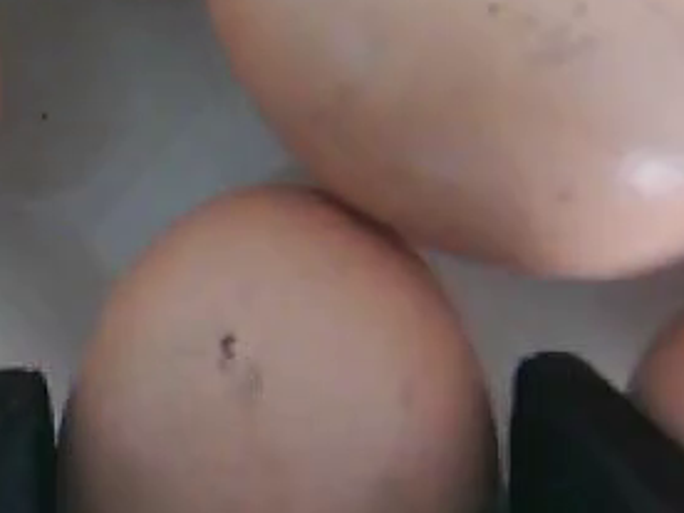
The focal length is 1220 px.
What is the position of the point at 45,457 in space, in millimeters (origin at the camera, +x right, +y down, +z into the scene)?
(-27, 18, 114)

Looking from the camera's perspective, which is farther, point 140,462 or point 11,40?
point 11,40

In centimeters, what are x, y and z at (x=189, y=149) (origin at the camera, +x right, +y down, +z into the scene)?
(-1.8, -1.3, 14.7)

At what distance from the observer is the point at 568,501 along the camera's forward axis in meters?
0.105

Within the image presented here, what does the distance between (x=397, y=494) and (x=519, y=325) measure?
0.049m

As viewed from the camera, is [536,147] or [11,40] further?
[11,40]

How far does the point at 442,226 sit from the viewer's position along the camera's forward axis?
10.7cm

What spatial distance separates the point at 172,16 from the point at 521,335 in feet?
0.184

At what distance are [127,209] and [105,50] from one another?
0.020 m

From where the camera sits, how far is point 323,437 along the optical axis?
0.101 m

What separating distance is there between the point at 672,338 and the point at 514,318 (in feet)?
0.113

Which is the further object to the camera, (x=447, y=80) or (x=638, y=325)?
(x=638, y=325)

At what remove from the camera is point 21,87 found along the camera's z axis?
14.8cm

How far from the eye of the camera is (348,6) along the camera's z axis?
0.100 meters

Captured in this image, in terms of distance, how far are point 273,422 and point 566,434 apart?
0.024m

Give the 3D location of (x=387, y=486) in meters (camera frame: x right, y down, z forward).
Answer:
(0.004, 0.018, 0.101)

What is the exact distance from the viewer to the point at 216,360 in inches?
4.04

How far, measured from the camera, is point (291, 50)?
0.103 metres

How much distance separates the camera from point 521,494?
0.394ft

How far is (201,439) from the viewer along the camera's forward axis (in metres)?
0.101
